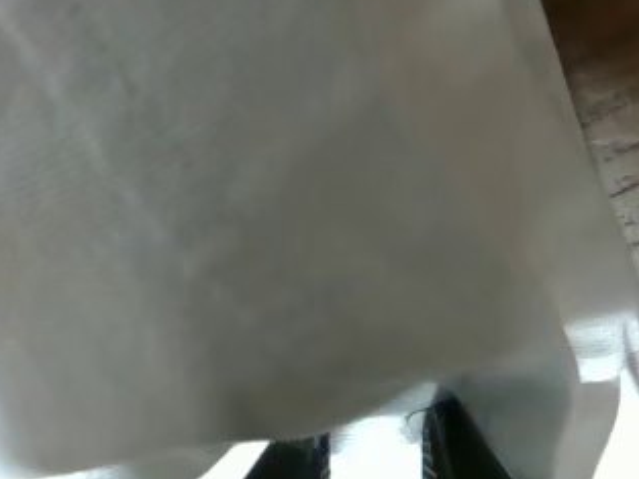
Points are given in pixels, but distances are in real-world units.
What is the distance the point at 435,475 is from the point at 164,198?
1.74 inches

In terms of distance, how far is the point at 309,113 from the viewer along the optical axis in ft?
0.228

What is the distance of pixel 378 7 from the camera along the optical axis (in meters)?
0.063

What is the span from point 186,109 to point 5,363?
0.153 ft

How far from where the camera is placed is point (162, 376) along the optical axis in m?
0.093

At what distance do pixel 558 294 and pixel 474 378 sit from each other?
0.017m

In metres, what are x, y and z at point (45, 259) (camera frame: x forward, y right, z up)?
(0.084, -0.033, -0.002)

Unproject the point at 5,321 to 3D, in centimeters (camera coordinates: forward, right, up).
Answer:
(8.9, -4.0, -1.0)

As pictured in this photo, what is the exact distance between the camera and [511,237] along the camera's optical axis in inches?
3.01

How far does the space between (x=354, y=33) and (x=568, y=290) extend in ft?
0.137

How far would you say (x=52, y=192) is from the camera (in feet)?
0.256

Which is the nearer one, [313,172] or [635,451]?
[313,172]

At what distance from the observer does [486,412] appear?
94 millimetres

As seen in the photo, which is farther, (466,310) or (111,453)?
(111,453)

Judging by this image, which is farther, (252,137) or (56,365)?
(56,365)

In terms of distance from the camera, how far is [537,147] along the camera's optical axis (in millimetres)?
71

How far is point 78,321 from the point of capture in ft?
0.291

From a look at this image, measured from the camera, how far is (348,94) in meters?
0.068

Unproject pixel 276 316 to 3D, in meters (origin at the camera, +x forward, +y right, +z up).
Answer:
(0.085, -0.005, -0.010)

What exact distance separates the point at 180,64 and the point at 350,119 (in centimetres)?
1.8
